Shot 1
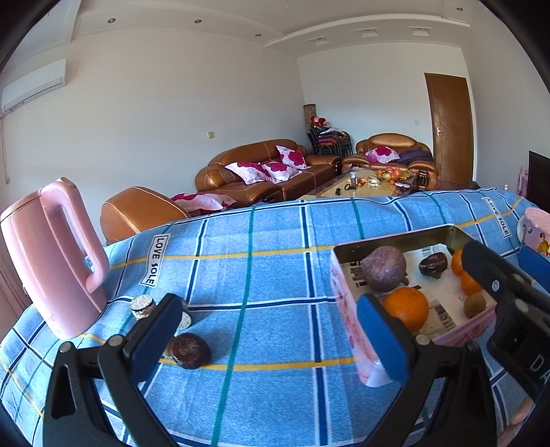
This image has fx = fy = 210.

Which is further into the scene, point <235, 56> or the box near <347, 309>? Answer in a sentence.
Out of point <235, 56> and the box near <347, 309>, the one further from the camera is point <235, 56>.

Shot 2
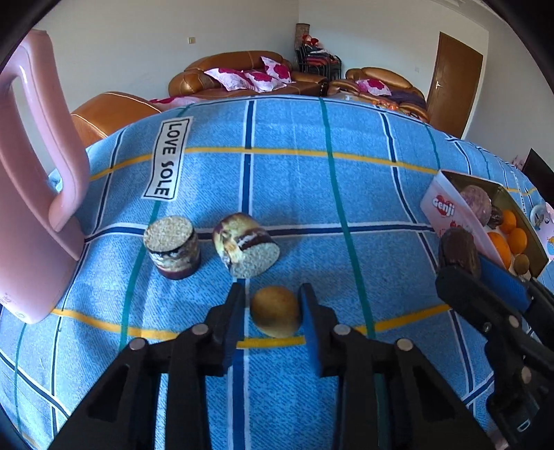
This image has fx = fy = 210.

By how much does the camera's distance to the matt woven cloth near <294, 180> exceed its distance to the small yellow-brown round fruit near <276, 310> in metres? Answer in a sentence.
Relative to the camera, the matt woven cloth near <294, 180> is deeper than the small yellow-brown round fruit near <276, 310> by 0.08 metres.

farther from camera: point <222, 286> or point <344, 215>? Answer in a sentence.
Of point <222, 286> and point <344, 215>, the one with the larger depth is point <344, 215>.

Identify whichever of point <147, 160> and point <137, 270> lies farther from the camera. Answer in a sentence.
Of point <147, 160> and point <137, 270>, the one with the larger depth is point <147, 160>.

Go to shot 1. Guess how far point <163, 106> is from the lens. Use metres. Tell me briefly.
Looking through the camera, point <163, 106> is about 1.85 metres away.

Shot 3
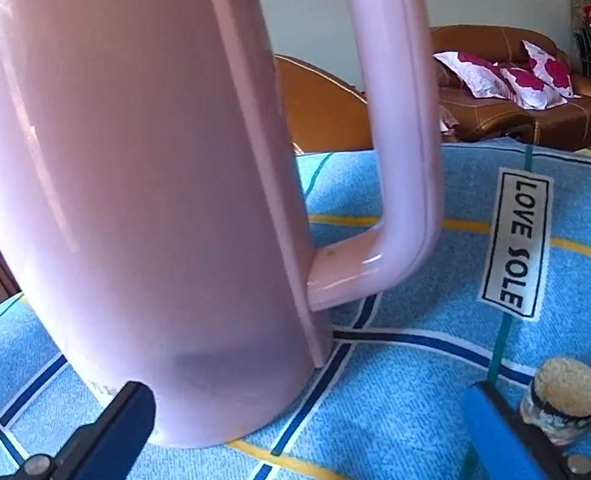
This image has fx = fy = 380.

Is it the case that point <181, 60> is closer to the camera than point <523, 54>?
Yes.

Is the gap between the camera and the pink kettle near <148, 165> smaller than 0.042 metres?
No.

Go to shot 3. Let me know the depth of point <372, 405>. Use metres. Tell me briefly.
Looking through the camera, point <372, 405> is about 0.15 metres away.

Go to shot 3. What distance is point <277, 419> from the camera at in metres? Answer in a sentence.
The distance between the camera and point <277, 419> comes out to 0.16 metres.

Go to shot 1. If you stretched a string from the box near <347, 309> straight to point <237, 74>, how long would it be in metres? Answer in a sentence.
The real-world distance between the box near <347, 309> and point <237, 74> is approximately 3.46 metres.

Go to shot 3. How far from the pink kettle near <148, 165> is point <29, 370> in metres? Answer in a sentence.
The direct distance between point <29, 370> and the pink kettle near <148, 165> works out to 0.19 metres.

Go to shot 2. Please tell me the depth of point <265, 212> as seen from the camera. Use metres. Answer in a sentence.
Relative to the camera, point <265, 212> sits at a depth of 0.17 metres.

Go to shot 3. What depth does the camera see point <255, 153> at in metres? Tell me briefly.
The camera depth at point <255, 153> is 0.12 metres.

